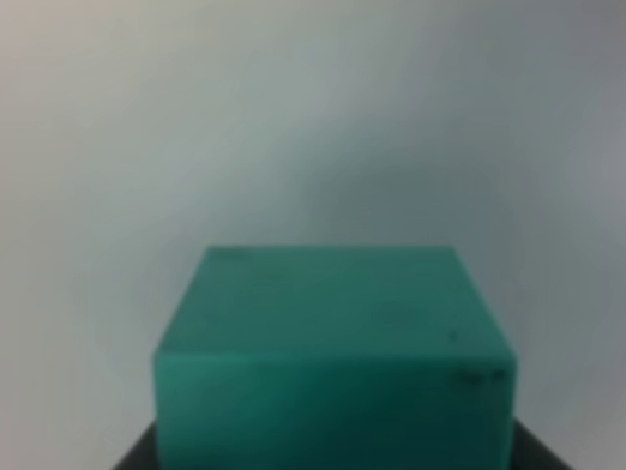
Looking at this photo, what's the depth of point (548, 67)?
19.2 cm

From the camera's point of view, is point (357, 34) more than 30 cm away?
no

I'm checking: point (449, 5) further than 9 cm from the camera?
yes

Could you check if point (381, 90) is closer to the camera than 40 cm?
yes

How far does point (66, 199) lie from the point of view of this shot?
18.7 cm

